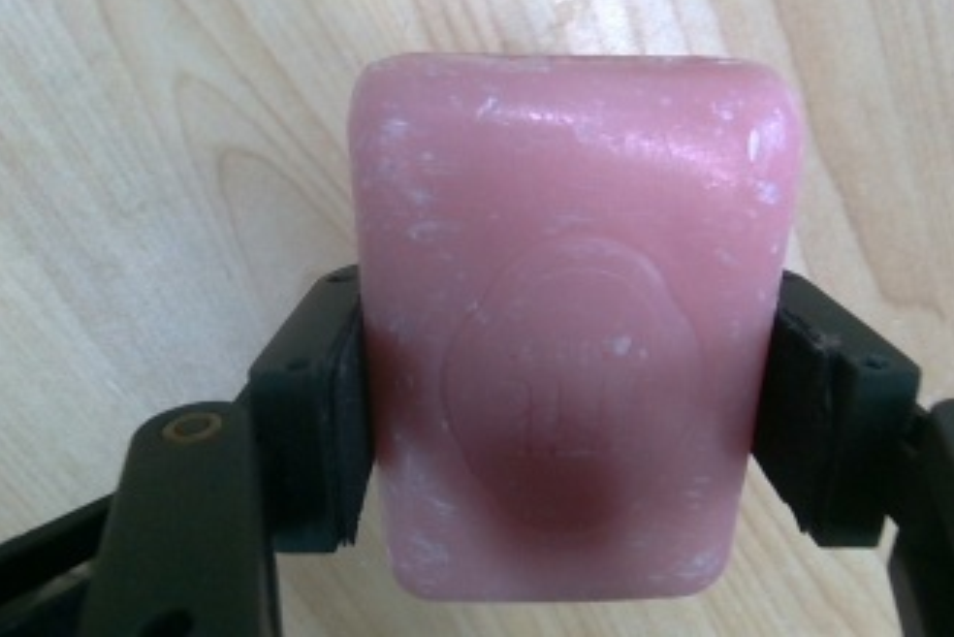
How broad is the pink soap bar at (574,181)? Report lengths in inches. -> 1.8 inches
